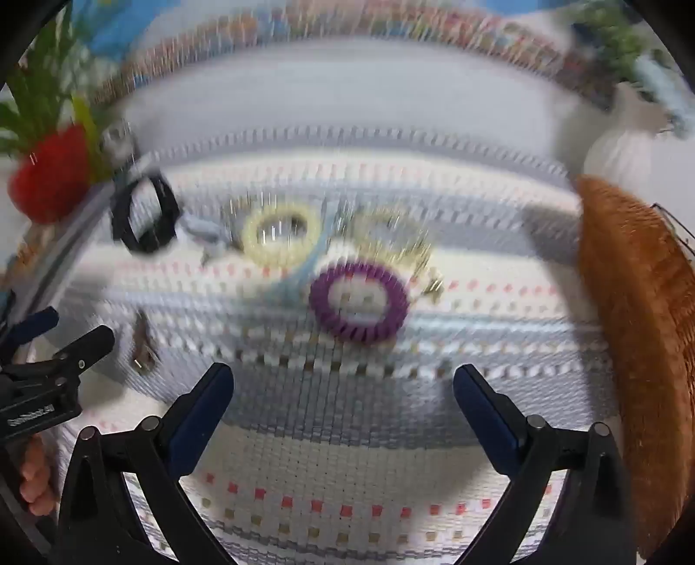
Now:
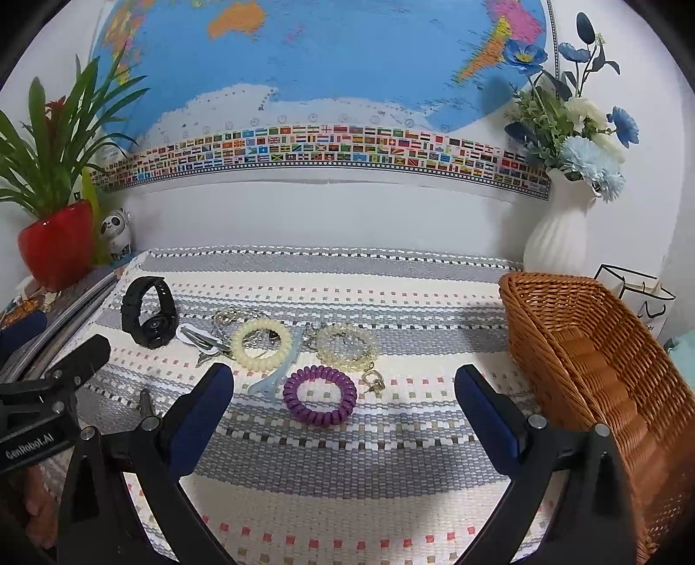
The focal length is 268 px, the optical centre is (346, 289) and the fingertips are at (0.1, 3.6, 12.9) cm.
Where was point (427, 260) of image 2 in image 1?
[482, 152]
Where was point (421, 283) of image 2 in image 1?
[477, 173]
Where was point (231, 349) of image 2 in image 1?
[243, 243]
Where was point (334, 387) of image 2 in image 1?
[377, 290]
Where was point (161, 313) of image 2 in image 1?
[160, 213]
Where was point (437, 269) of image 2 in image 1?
[494, 162]
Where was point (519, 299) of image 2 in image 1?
[602, 215]
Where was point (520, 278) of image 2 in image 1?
[603, 193]
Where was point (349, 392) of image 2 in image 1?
[397, 300]
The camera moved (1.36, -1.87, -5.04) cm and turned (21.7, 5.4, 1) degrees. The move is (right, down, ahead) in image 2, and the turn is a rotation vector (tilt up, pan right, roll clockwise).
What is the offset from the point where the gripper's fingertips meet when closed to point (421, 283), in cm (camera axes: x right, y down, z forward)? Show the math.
In image 1: (477, 173)
Lens distortion: too large to triangulate
Depth ≈ 31.6 cm
Right of the camera ≈ 9.2 cm
Down from the camera ≈ -0.7 cm
From the fingertips = (right, down, depth) − fingertips = (9.2, -0.7, 31.6) − (0.1, 3.6, 12.9) = (9.1, -4.3, 18.7) cm
Between the fingers? no
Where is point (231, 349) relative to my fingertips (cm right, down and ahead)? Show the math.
In image 1: (243, 243)
Lens distortion: too large to triangulate
Depth ≈ 20.7 cm
Right of the camera ≈ -9.7 cm
Down from the camera ≈ 5.1 cm
From the fingertips = (right, down, depth) − fingertips = (-9.7, 5.1, 20.7) − (0.1, 3.6, 12.9) = (-9.8, 1.5, 7.8) cm
Between the fingers? no
